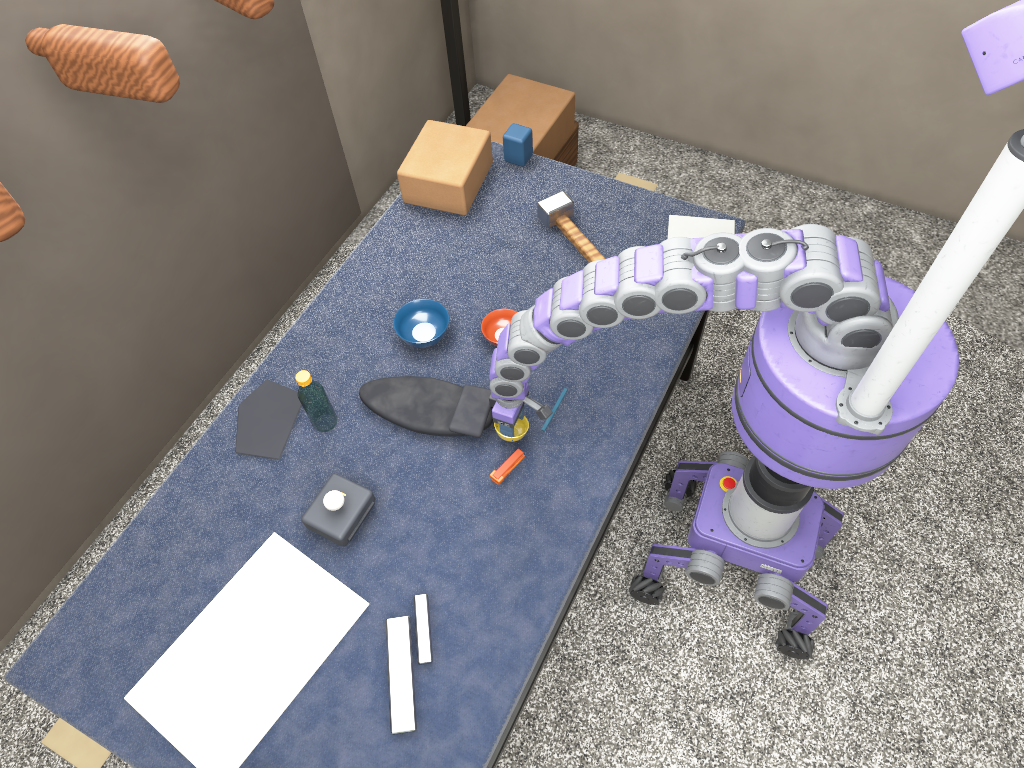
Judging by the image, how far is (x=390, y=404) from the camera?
1.817 metres

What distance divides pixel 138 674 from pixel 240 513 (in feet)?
1.218

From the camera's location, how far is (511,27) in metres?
3.323

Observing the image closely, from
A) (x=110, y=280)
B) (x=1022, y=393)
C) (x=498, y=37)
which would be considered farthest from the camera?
(x=498, y=37)

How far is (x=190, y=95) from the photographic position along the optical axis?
214.2 cm

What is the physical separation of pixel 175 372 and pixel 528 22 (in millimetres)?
2054

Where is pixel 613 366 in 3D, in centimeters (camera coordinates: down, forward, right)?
(-4.3, 188.4, 25.0)

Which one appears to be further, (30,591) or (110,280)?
(30,591)

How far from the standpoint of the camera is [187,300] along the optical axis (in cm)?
243.1

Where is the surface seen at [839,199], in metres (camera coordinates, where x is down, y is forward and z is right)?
(-0.760, 3.146, 1.349)

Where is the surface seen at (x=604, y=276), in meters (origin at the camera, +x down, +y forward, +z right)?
(-0.182, 1.292, 0.156)

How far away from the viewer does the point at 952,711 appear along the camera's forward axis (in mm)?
2086

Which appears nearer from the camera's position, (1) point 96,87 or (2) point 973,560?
(1) point 96,87

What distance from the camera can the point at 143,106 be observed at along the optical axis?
201.6 cm

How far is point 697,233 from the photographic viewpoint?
6.911 feet

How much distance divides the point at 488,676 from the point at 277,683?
1.368 ft

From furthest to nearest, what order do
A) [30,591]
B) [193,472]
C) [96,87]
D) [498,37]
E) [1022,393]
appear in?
[498,37]
[1022,393]
[30,591]
[193,472]
[96,87]

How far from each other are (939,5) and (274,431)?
245.8 cm

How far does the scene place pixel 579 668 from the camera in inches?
86.23

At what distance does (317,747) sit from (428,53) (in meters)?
2.704

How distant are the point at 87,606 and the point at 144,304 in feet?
3.240

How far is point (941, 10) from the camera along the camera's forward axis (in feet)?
8.159

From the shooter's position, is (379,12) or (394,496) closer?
(394,496)
